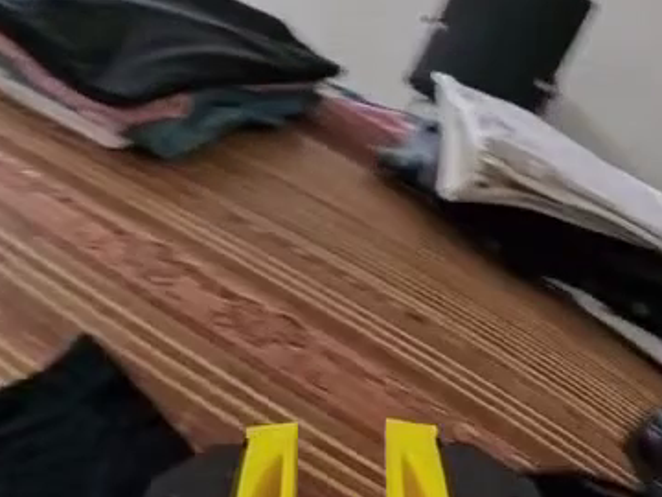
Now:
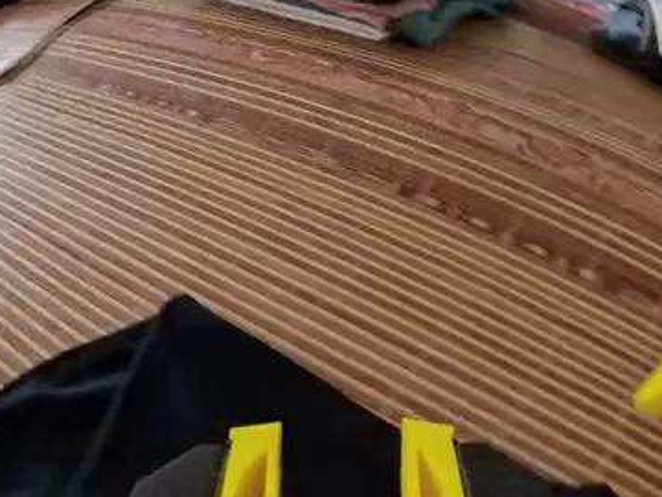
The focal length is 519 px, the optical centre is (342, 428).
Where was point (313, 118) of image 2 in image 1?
out of view
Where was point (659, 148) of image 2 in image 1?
[403, 311]
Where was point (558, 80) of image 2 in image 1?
[309, 215]
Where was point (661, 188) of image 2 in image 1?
[386, 370]
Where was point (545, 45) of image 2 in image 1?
[319, 167]
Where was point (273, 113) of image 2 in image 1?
out of view
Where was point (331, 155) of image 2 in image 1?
out of view
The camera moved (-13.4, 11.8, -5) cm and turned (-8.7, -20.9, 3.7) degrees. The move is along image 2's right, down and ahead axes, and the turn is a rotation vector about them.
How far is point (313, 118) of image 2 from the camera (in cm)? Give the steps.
In image 1: out of view, so can't triangulate
Depth ≈ 47.1 cm
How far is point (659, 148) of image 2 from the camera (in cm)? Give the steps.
In image 1: (403, 311)
Lens distortion: too large to triangulate
Depth ≈ 45.9 cm
